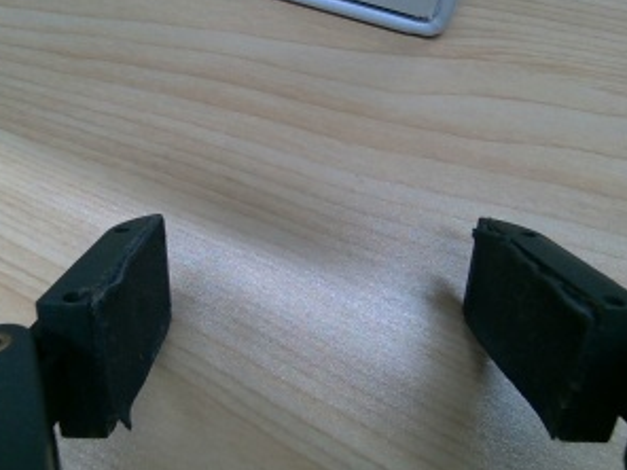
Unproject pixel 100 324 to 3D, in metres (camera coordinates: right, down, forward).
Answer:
(-0.029, 0.012, 0.060)

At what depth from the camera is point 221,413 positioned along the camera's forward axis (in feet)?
0.304

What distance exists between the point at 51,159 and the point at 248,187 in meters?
0.054

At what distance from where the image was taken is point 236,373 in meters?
0.097

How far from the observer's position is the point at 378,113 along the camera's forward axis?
0.134 meters

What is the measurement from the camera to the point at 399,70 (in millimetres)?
143

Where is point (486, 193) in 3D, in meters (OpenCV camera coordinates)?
(0.045, -0.011, 0.123)

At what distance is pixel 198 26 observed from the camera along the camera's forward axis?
148 millimetres

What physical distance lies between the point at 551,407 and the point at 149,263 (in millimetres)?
68

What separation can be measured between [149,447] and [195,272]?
0.126 feet

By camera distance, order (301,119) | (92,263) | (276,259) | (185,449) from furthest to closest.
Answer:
(301,119) > (276,259) > (185,449) > (92,263)

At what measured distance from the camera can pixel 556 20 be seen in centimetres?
16.0

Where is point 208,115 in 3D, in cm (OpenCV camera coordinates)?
(-3.0, -3.4, 13.0)

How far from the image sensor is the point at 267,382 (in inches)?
3.80

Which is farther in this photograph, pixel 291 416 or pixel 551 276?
pixel 291 416

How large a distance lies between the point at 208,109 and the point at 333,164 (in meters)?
0.040

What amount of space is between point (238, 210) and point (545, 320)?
7.2 centimetres

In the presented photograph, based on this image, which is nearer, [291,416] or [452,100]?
[291,416]

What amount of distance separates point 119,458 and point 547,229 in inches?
4.37

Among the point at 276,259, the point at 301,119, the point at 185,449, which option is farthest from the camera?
the point at 301,119

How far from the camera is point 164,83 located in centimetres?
13.5

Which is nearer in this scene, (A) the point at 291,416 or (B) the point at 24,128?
(A) the point at 291,416

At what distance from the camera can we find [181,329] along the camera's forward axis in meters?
0.100
